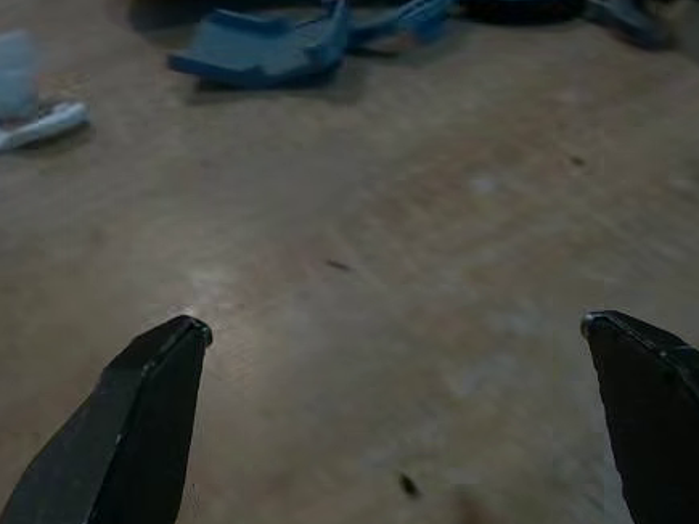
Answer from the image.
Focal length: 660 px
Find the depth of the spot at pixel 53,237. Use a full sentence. The camera sees the spot at pixel 53,237 at a depth of 23.2 cm.
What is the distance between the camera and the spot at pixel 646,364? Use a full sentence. The distance between the camera and the spot at pixel 646,364 comes out to 8.9 cm.
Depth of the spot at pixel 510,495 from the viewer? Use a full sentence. The camera sees the spot at pixel 510,495 at a depth of 14.4 cm.
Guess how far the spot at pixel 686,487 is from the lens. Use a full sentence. From the viewpoint of this photo, the spot at pixel 686,487 is 7.8 cm away.
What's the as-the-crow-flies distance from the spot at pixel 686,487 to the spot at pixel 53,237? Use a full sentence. The spot at pixel 686,487 and the spot at pixel 53,237 sit about 21.5 cm from each other.
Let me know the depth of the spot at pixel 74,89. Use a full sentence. By my estimate, the spot at pixel 74,89 is 30.7 cm from the camera.
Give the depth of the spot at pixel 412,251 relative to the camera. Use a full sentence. The camera is separated from the spot at pixel 412,251 by 20.2 cm.
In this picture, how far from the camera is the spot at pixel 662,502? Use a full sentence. Measured from the camera, the spot at pixel 662,502 is 8.3 cm away.
